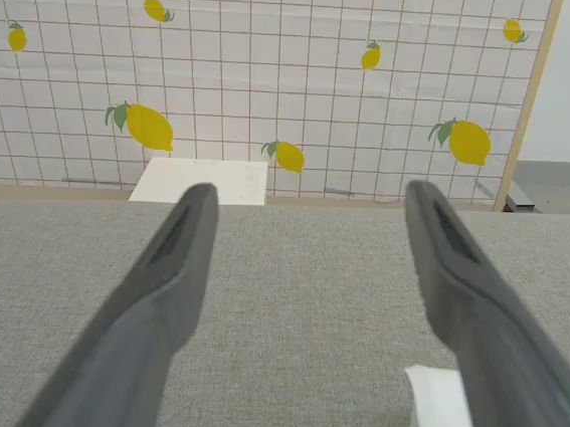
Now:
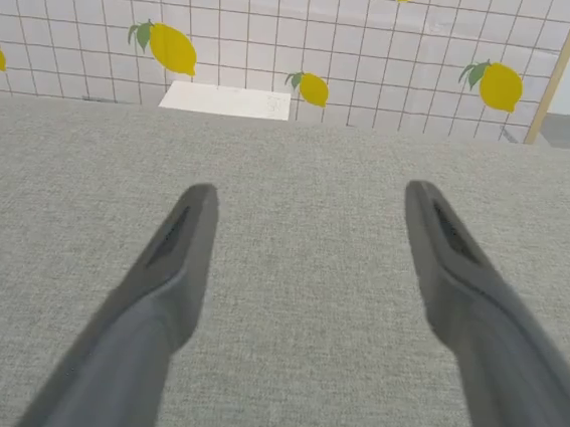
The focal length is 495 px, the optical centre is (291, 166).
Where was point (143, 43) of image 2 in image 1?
[120, 124]
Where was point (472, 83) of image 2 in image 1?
[442, 141]
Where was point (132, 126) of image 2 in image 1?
[104, 226]
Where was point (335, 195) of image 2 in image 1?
[301, 287]
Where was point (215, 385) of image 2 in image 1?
out of view
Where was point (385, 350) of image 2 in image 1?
out of view
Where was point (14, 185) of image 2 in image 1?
out of view
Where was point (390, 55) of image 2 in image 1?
[361, 120]
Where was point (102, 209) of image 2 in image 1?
[73, 321]
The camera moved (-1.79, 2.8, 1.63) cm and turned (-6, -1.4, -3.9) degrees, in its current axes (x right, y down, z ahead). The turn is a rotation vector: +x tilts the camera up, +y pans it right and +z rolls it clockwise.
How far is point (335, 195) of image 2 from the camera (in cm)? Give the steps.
Same point in image 1: (301, 287)
Lens distortion: small
With the camera's turn undone = (301, 287) rotated by (6, 1.4, 3.9) degrees = (306, 234)
Parallax in y = 234 - 195 = 39 px
Pixels from centre = 234 - 166 = 68 px
Depth = (focal length * move down - pixels from centre * move ahead) / parallax = (495 * 2.8 - 68 * 1.63) / 39 = (1386 - 110.84) / 39 = 1275.16 / 39 = 32.7 cm
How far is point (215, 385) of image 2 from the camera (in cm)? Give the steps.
Same point in image 1: out of view, so can't triangulate
Depth by eye ≈ 20.2 cm
